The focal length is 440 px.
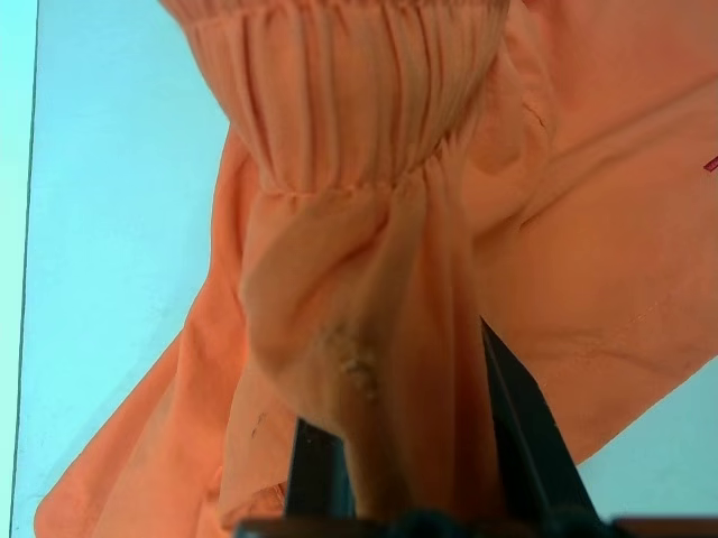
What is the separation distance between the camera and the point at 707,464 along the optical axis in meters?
0.144

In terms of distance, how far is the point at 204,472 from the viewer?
0.148 m

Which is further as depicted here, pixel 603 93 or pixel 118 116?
pixel 118 116

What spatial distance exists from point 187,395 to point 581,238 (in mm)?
141

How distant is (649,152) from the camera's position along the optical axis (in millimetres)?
148

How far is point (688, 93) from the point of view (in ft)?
0.489

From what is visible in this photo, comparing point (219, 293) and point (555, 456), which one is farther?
point (219, 293)

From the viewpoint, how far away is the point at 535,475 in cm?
6.1

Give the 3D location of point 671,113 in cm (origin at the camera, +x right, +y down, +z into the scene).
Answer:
(10.9, -5.5, 15.0)

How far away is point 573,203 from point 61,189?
0.899 feet

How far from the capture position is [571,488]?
0.060m

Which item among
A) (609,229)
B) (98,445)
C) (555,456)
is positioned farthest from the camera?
(98,445)

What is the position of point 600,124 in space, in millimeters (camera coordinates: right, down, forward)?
(84, -51, 150)

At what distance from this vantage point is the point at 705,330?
0.132 m

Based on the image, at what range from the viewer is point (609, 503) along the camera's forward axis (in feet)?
0.486

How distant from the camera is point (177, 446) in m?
0.149

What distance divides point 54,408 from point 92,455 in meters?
0.069

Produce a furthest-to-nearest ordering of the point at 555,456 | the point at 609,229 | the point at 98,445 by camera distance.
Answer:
the point at 98,445, the point at 609,229, the point at 555,456

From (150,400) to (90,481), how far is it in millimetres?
36

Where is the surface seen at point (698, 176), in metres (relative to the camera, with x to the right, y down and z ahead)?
(0.114, -0.032, 0.145)

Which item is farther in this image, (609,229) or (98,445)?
(98,445)

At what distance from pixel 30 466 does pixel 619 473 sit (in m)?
0.264

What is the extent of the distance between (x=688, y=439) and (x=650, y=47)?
0.452 feet
